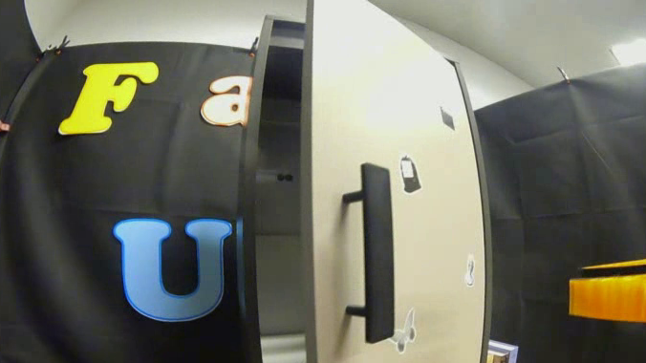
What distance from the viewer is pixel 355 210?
20.0 cm

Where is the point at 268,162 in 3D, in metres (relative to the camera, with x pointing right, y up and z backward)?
(-0.124, 0.051, -0.688)

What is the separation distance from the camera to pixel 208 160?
0.84 metres

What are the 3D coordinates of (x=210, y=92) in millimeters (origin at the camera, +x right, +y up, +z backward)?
(-361, 345, -920)

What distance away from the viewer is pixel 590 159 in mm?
847

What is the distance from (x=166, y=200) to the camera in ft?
2.44

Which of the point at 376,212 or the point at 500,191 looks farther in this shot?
the point at 500,191

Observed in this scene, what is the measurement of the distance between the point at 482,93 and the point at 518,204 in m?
1.39

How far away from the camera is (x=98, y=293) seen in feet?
1.91

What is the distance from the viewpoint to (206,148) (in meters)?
0.85

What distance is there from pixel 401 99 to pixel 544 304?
115.9cm

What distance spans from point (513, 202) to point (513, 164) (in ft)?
0.63

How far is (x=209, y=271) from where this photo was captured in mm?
721

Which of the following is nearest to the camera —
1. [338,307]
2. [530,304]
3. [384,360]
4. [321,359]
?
[321,359]

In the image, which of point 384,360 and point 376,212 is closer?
point 376,212

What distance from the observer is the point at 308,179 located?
0.588 feet

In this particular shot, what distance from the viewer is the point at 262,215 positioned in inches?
25.24

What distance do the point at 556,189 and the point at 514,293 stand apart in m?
0.53

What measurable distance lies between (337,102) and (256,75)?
0.24m

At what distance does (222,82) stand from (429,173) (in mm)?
868

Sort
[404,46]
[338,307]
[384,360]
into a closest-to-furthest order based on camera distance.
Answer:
1. [338,307]
2. [384,360]
3. [404,46]

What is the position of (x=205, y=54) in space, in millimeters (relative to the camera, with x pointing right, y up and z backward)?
(-410, 533, -957)

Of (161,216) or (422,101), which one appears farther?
(161,216)
